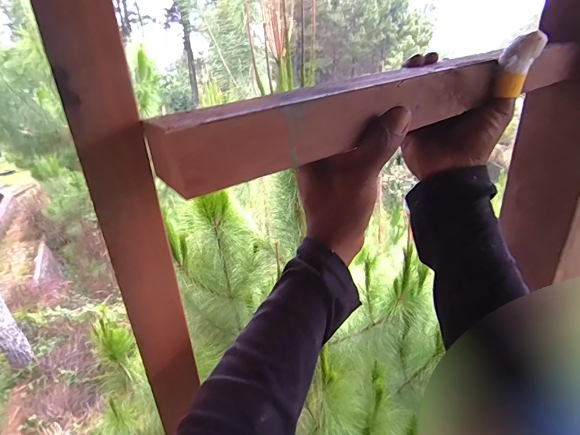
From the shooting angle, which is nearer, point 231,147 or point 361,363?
point 231,147

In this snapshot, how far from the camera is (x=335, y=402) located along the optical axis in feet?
4.201

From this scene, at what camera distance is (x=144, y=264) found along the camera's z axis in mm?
266

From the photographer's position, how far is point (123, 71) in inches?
8.48

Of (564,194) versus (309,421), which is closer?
(564,194)

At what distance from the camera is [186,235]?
158.9 centimetres

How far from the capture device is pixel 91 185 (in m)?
0.228

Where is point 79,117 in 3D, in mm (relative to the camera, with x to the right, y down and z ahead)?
(-132, -62, 211)

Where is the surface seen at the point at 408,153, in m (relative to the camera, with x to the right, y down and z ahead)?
(0.124, -0.067, 0.367)

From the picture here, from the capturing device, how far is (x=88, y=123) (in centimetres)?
21.5

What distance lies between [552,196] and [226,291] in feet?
4.702

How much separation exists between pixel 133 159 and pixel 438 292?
33.9 cm

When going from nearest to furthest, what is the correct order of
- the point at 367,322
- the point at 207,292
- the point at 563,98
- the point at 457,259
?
the point at 457,259, the point at 563,98, the point at 207,292, the point at 367,322

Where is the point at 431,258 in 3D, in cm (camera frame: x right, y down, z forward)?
(15.8, 4.6, 39.3)

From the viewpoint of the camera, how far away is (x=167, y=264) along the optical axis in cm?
27.6

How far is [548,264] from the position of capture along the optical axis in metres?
0.553

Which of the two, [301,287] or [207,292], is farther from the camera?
[207,292]

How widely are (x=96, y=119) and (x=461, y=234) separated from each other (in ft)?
1.149

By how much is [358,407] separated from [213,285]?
2.624 feet

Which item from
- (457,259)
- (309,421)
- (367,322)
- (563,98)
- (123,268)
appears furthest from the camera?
(367,322)

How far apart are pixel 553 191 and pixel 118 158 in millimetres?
564

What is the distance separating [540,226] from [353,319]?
1.462 metres

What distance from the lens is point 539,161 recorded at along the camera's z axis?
49.7cm
